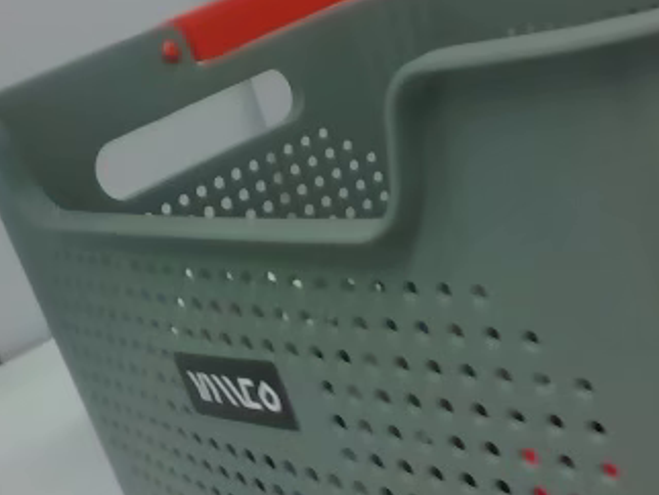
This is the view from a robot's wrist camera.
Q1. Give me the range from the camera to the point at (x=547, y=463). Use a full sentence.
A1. From where the picture was taken, the point at (x=547, y=463) is about 28.3 cm away.

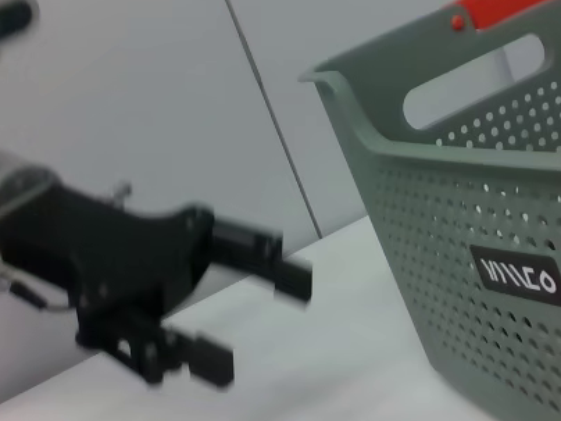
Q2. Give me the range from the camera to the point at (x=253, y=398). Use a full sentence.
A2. From where the picture was taken, the point at (x=253, y=398) is about 56.6 cm away.

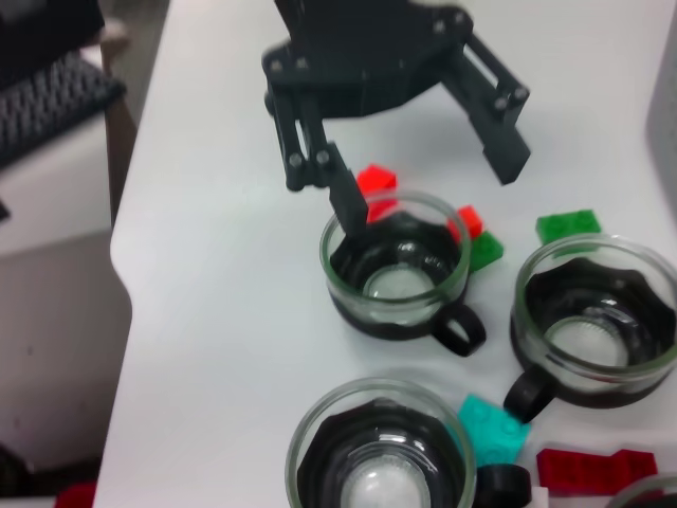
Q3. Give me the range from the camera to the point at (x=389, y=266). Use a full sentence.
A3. From where the picture was taken, the point at (x=389, y=266) is about 37.0 cm away.

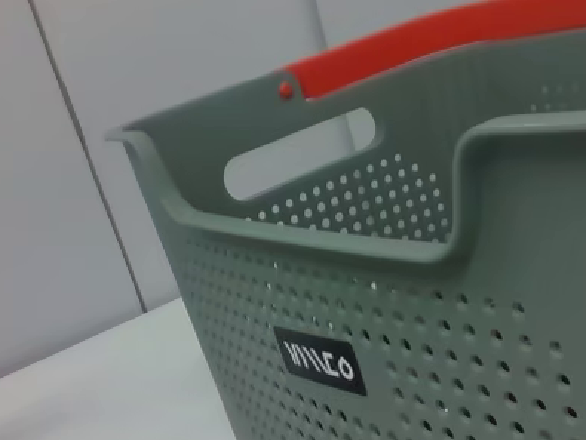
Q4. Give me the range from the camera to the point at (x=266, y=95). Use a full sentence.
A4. From where the picture was taken, the point at (x=266, y=95) is about 52.0 cm away.

